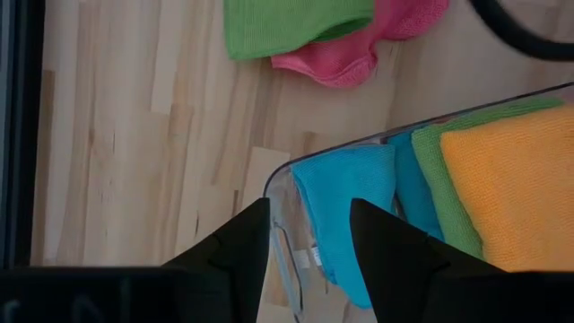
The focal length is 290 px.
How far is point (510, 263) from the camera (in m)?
0.18
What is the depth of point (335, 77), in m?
0.25
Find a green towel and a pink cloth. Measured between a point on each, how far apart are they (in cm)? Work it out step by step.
Green towel: at (272, 26), depth: about 26.8 cm
Pink cloth: at (337, 61), depth: about 26.0 cm
Difference across the image: about 6.9 cm
Depth difference = 26.8 - 26.0 = 0.8 cm
Distance = sqrt(difference across the image^2 + depth difference^2) = sqrt(6.9^2 + 0.8^2) = 6.9 cm
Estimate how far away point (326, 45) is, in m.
0.27
